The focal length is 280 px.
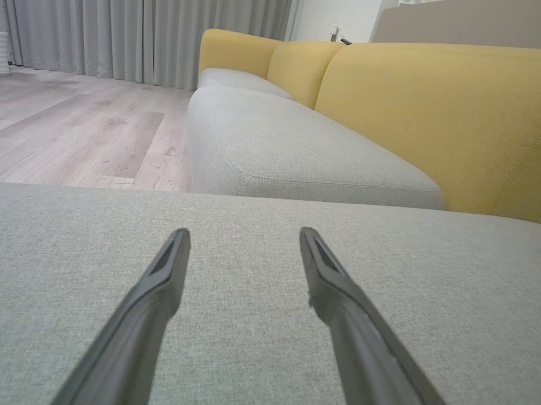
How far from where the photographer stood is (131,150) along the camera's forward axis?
132.0 centimetres

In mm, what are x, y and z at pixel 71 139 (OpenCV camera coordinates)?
(-1003, -325, 1296)

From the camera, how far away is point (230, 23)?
3.089m

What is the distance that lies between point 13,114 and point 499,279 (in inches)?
84.31

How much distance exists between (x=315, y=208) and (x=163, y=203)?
0.627 feet

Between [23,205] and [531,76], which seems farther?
[531,76]

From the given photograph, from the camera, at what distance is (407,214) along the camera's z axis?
409mm

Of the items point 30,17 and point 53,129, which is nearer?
point 53,129

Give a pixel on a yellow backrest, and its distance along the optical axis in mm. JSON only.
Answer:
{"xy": [446, 112], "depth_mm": 776}

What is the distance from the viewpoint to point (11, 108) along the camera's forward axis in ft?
4.921

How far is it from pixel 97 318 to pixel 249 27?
364.7cm

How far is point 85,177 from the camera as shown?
0.999m

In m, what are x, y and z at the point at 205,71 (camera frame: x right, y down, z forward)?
(-0.521, -1.057, 2.206)

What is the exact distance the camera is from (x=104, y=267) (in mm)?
182

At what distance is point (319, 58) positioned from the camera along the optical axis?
157.6 centimetres

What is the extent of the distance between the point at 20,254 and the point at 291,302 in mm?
198

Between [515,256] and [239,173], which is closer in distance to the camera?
[515,256]

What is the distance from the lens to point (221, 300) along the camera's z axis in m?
0.179
